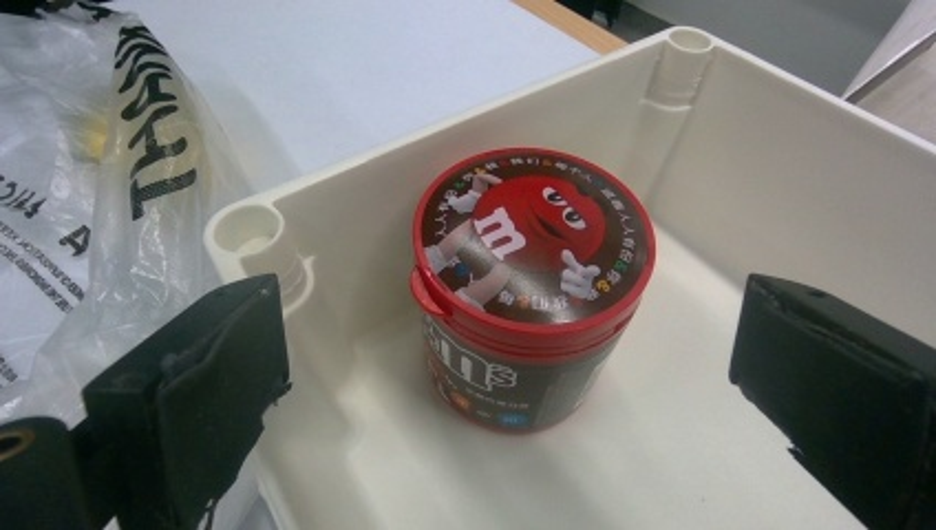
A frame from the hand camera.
- width check, the can vs 10cm: is it wider
- no
- Which is at a greater distance from the camera, the white bin or the can? Answer in a sentence.
- That's the white bin.
- What's the biggest dimension of the can? Tell me briefly.
- Looks like 8.9cm.
